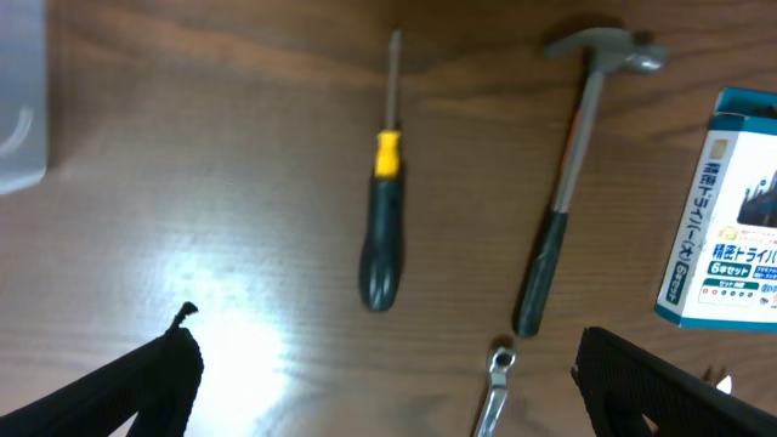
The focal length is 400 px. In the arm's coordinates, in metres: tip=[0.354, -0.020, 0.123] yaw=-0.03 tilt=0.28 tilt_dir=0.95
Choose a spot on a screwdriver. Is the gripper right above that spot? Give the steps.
Screwdriver: at (381, 249)
Going straight down, the gripper lands at: (348, 232)
Gap right in the picture ≈ 0.016 m
Gap up in the picture ≈ -0.006 m
Picture right, in the arm's axes = (cos(yaw), sin(yaw)) = (cos(-0.03), sin(-0.03)) = (1.000, -0.030)
Picture up, in the arm's axes = (-sin(yaw), cos(yaw)) = (0.030, 1.000)
Move = gap right × picture right + gap up × picture up = 0.016 × (1.000, -0.030) + (-0.006) × (0.030, 1.000) = (0.016, -0.006) m
Target = tip + move = (0.354, -0.020) + (0.016, -0.006) = (0.370, -0.026) m
Length of the move = √(0.016² + (-0.006)²) = 0.017 m
Lined up (within 0.02 m)? 0.017 < 0.02, so yes
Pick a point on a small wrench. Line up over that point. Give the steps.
Small wrench: at (503, 357)
Going straight down, the gripper lands at: (348, 232)
Gap right in the picture ≈ 0.100 m
Gap up in the picture ≈ -0.087 m
Picture right, in the arm's axes = (cos(yaw), sin(yaw)) = (cos(-0.03), sin(-0.03)) = (1.000, -0.030)
Picture up, in the arm's axes = (-sin(yaw), cos(yaw)) = (0.030, 1.000)
Move = gap right × picture right + gap up × picture up = 0.100 × (1.000, -0.030) + (-0.087) × (0.030, 1.000) = (0.097, -0.090) m
Target = tip + move = (0.354, -0.020) + (0.097, -0.090) = (0.451, -0.110) m
Length of the move = √(0.097² + (-0.090)²) = 0.132 m
Lined up already (within 0.02 m)? 0.132 ≥ 0.02, so no
